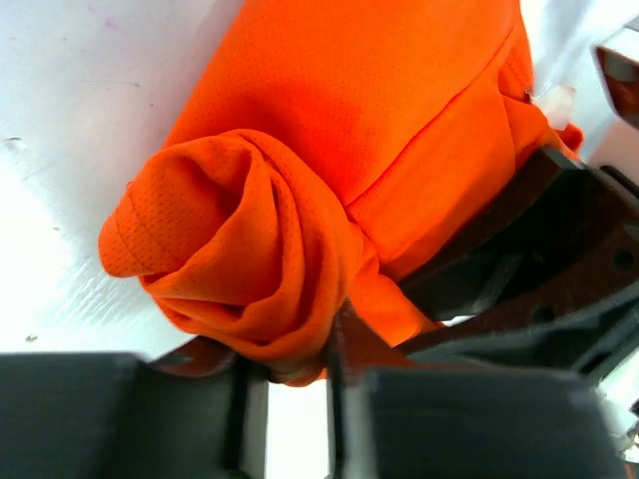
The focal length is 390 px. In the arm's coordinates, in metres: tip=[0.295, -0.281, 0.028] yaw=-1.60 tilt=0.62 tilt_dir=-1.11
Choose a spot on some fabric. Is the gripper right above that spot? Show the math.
Fabric: pixel (344, 132)
Spot straight below the gripper: (280, 262)
Error right in the picture ≈ 0.015 m
Error up in the picture ≈ 0.057 m
Picture right, in the arm's axes = (cos(yaw), sin(yaw)) = (cos(-1.60), sin(-1.60)) = (-0.029, -1.000)
Picture up, in the arm's axes = (-sin(yaw), cos(yaw)) = (1.000, -0.029)
Move = error right × picture right + error up × picture up = 0.015 × (-0.029, -1.000) + 0.057 × (1.000, -0.029) = (0.057, -0.017) m
New position = tip + move = (0.295, -0.281) + (0.057, -0.017) = (0.352, -0.298) m
Length of the move = √(0.057² + (-0.017)²) = 0.059 m
Lined up (within 0.02 m)? 0.059 ≥ 0.02, so no
